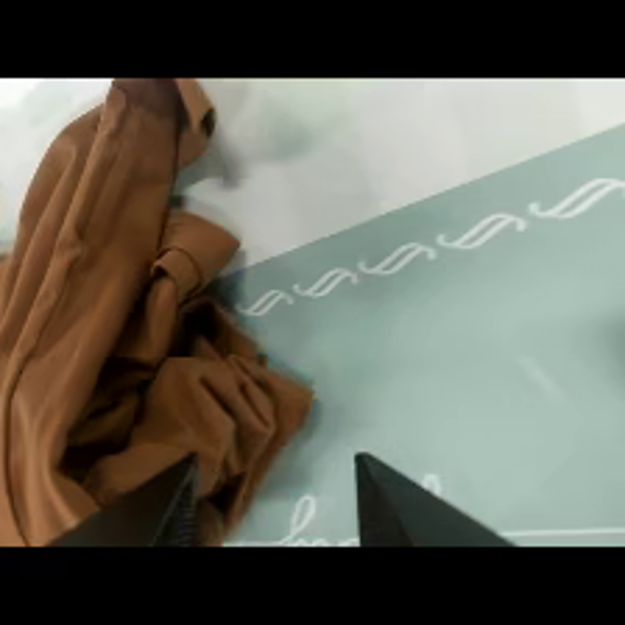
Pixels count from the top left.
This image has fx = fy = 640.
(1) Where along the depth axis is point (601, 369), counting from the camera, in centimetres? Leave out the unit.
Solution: 22.3
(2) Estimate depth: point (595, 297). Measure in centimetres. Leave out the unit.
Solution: 22.0
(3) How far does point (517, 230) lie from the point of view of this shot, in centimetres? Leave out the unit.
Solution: 23.1
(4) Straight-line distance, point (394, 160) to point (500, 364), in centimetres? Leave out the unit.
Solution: 9.0
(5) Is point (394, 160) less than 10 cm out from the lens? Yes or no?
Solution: no
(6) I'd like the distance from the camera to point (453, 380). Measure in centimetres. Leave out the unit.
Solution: 25.5
